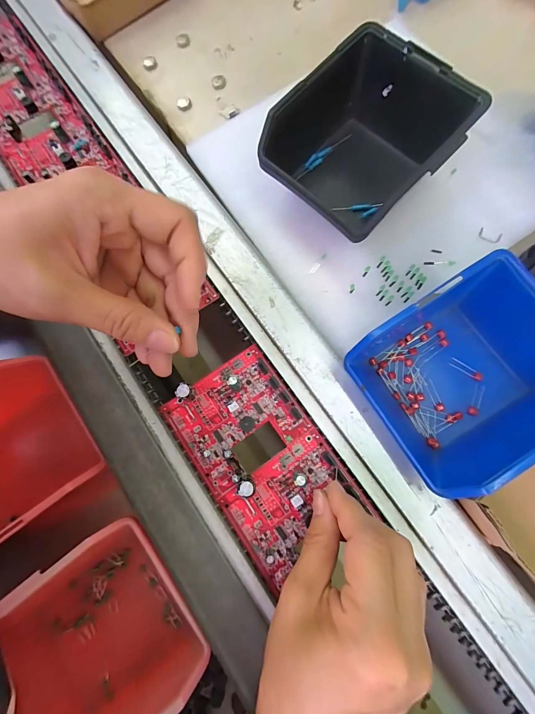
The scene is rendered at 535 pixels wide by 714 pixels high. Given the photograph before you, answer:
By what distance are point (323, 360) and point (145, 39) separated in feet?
1.427

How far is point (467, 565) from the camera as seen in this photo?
20.9 centimetres

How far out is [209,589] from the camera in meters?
0.205

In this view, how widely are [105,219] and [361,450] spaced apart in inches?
8.51

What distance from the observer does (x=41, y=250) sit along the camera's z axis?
130 millimetres

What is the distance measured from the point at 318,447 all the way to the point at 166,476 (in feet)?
0.388

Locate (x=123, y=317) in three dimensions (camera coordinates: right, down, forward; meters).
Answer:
(-0.070, -0.019, 0.146)

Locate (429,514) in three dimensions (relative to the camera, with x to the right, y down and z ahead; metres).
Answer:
(0.116, 0.114, 0.216)

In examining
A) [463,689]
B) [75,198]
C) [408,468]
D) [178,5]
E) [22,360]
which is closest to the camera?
[75,198]

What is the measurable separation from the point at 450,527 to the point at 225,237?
11.38 inches

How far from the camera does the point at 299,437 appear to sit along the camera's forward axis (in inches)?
9.48

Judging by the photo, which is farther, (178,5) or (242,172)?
(178,5)

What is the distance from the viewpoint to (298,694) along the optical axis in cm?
13.5

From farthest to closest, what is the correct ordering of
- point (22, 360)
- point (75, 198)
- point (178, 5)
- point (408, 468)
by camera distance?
1. point (178, 5)
2. point (22, 360)
3. point (408, 468)
4. point (75, 198)

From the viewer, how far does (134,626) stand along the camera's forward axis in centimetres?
25.0

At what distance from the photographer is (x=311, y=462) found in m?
0.237

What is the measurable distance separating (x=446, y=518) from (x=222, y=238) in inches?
11.16

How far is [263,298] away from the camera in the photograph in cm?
25.5

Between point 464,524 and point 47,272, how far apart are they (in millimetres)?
298

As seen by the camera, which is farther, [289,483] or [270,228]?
[270,228]

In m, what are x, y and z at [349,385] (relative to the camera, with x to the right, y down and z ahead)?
(0.065, 0.023, 0.238)

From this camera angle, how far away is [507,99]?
264mm

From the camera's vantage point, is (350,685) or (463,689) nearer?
(350,685)
